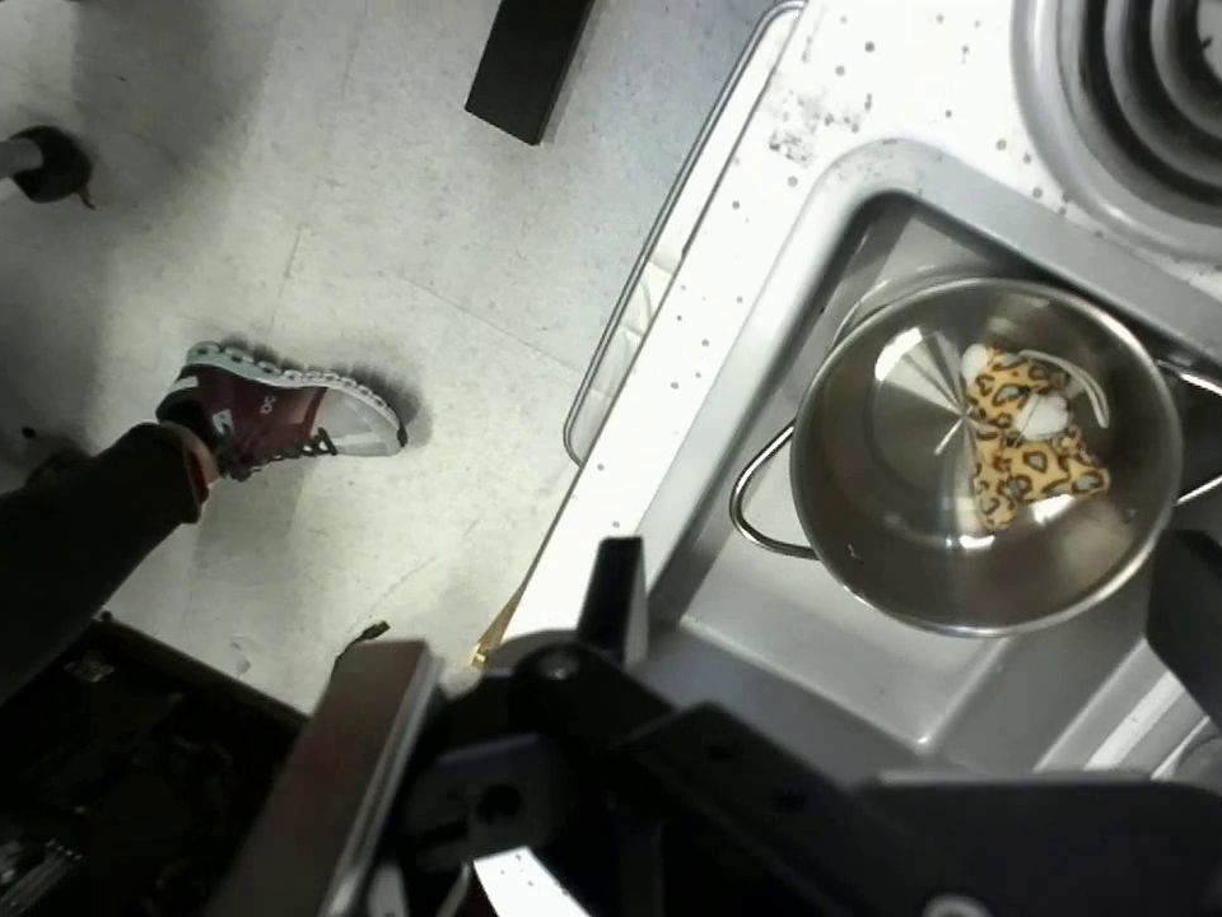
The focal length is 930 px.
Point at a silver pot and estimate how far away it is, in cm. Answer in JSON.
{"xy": [901, 562], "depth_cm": 34.1}
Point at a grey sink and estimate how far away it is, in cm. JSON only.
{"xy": [806, 664], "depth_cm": 40.5}
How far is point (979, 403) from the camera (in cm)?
31.4
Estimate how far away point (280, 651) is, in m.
1.165
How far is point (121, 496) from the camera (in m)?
0.851
